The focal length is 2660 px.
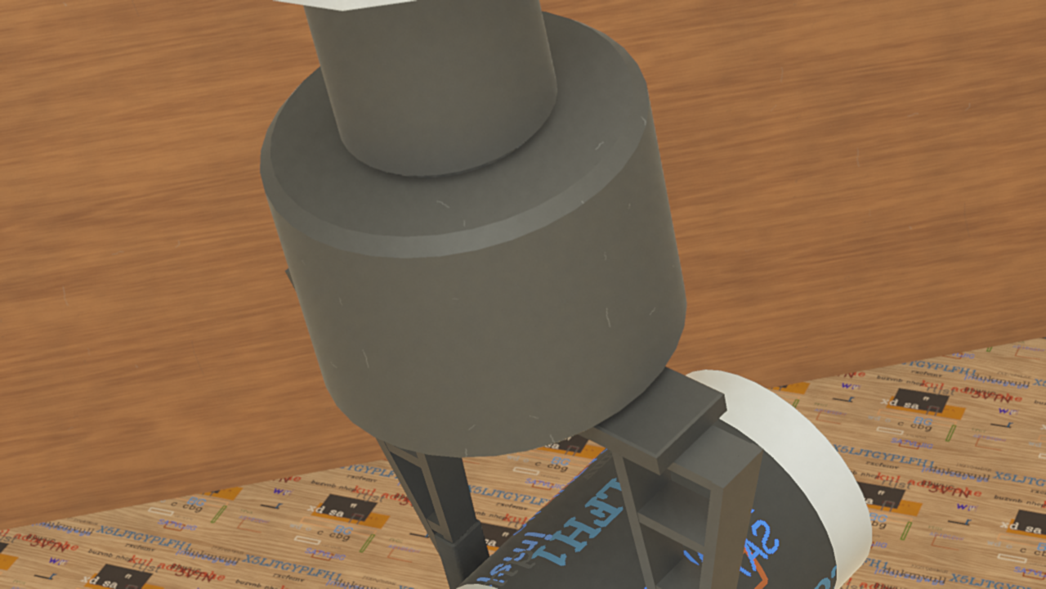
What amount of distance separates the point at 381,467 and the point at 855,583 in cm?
47.3

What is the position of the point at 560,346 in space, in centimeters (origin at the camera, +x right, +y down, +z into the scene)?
(0.8, 1.1, 54.3)

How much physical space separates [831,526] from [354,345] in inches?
6.59

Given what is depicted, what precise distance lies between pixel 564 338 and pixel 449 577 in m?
0.150

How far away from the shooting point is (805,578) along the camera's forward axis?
66.2 centimetres

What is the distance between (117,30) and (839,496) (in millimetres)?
1632

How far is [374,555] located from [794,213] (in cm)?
49.7

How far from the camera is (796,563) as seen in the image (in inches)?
25.91

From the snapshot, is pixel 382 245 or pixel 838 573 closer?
pixel 382 245

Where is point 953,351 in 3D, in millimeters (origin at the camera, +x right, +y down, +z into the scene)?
(416, 55, 2566)

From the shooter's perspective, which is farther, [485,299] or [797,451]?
[797,451]

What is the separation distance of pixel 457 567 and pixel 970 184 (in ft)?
6.101

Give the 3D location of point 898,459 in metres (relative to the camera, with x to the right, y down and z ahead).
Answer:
(0.344, 0.151, 2.434)

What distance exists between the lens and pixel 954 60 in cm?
239.6

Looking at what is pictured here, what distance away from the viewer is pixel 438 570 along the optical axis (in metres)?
2.354

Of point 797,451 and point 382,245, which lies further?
point 797,451

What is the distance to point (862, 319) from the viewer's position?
2.526 m

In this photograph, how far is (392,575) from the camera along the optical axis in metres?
2.354

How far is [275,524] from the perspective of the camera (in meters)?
2.431

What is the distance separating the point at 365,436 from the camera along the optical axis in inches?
97.79

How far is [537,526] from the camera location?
0.656 m
